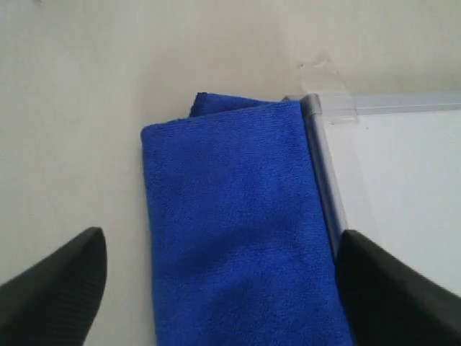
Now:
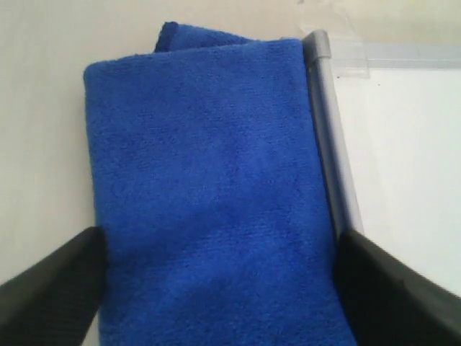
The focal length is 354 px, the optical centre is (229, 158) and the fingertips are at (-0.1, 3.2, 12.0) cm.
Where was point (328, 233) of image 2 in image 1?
[326, 247]
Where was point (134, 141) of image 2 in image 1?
[179, 181]
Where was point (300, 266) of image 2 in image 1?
[305, 273]
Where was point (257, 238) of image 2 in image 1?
[271, 252]
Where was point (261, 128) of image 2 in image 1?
[271, 168]
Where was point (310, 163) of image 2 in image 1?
[310, 194]
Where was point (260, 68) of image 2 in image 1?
[268, 124]
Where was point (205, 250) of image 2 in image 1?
[233, 261]
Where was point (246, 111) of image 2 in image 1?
[259, 156]
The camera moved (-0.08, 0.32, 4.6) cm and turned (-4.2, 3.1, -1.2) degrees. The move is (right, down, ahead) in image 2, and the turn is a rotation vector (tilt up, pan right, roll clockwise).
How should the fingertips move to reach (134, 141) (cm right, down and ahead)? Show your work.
Match in image 1: (179, 181)
Lens distortion: small
Without the rotation = (179, 181) rotated by (4.2, -3.1, 1.2) degrees = (159, 154)
Parallax in x = 159 - 134 = 25 px
Pixels from centre = 159 - 229 = -70 px
Depth = (focal length * move right - pixels from centre * move ahead) / parallax = (354 * (-0.08) - (-70) * 4.6) / 25 = (-28.32 - (-322)) / 25 = 293.68 / 25 = 11.7 cm
Right of the camera = (x - centre x) * depth / focal length = (134 - 229) * 11.7 / 354 = -3.1 cm
Down from the camera = (y - centre y) * depth / focal length = (141 - 158) * 11.7 / 354 = -0.6 cm
Offset = (right, down, depth) - fingertips = (-3.1, -0.6, 11.7) - (-0.1, 3.2, 12.0) = (-3.0, -3.8, -0.3) cm
Would the fingertips close on that exact spot? no
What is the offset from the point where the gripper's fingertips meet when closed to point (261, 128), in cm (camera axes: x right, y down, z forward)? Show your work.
Match in image 1: (271, 168)
Lens distortion: small
Without the rotation = (271, 168) rotated by (4.2, -3.1, 1.2) degrees = (252, 143)
Parallax in y = 143 - 128 = 15 px
Pixels from centre = 143 - 158 = -15 px
Depth = (focal length * move down - pixels from centre * move ahead) / parallax = (354 * 0.32 - (-15) * 4.6) / 15 = (113.28 - (-69)) / 15 = 182.28 / 15 = 12.2 cm
Right of the camera = (x - centre x) * depth / focal length = (261 - 229) * 12.2 / 354 = 1.1 cm
Down from the camera = (y - centre y) * depth / focal length = (128 - 158) * 12.2 / 354 = -1.0 cm
Offset = (right, down, depth) - fingertips = (1.1, -1.0, 12.2) - (-0.1, 3.2, 12.0) = (1.2, -4.2, 0.2) cm
Would the fingertips close on that exact spot? no
